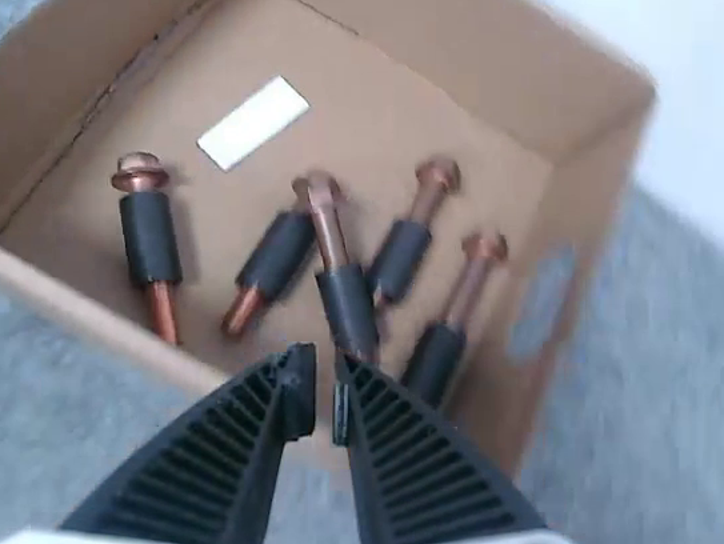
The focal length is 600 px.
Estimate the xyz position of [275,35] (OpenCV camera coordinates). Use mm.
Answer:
(-39, -107, 269)

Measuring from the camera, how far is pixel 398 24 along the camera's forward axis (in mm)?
263

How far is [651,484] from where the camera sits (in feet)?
0.848

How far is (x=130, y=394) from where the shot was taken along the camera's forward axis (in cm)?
21.7

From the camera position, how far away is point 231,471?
0.095 meters

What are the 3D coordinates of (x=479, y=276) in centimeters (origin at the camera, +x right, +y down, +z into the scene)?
(5.1, 0.2, 26.3)

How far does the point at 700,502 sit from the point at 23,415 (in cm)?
27.2

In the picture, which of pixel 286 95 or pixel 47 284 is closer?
pixel 47 284

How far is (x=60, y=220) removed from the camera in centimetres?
22.3

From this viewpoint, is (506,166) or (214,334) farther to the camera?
(506,166)

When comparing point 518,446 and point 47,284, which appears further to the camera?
point 518,446

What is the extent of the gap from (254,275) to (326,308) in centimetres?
3.1

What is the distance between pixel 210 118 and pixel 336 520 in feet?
0.547

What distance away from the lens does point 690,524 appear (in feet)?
0.846

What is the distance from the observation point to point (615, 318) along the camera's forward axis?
0.910ft

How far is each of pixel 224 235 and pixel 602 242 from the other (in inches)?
5.55

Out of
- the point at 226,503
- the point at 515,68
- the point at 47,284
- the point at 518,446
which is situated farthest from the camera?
the point at 515,68

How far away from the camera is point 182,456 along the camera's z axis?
9.4cm

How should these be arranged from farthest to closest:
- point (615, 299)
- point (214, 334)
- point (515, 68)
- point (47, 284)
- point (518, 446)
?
1. point (615, 299)
2. point (515, 68)
3. point (214, 334)
4. point (518, 446)
5. point (47, 284)

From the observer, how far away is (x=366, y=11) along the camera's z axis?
264 mm

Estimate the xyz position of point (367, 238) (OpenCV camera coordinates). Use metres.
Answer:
(0.002, -0.014, 0.254)

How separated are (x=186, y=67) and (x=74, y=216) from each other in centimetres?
7.9

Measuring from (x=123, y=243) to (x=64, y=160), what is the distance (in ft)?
0.129
